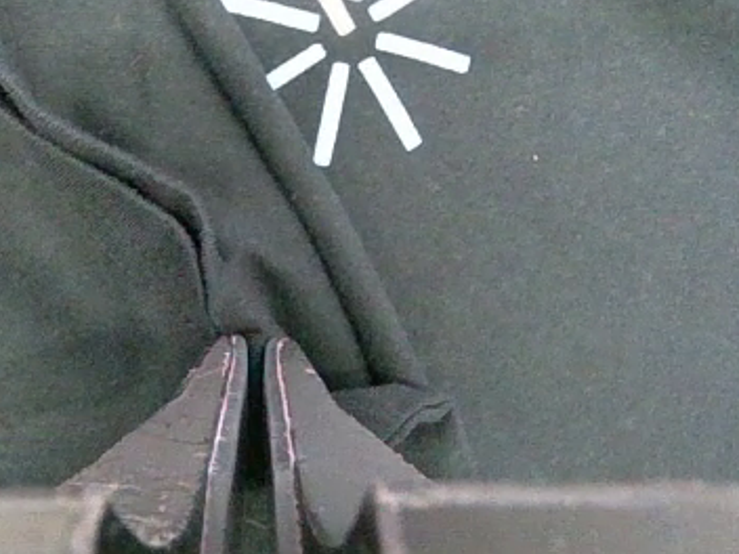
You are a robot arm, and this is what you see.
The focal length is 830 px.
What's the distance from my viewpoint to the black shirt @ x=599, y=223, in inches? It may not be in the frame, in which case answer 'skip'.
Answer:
7.5
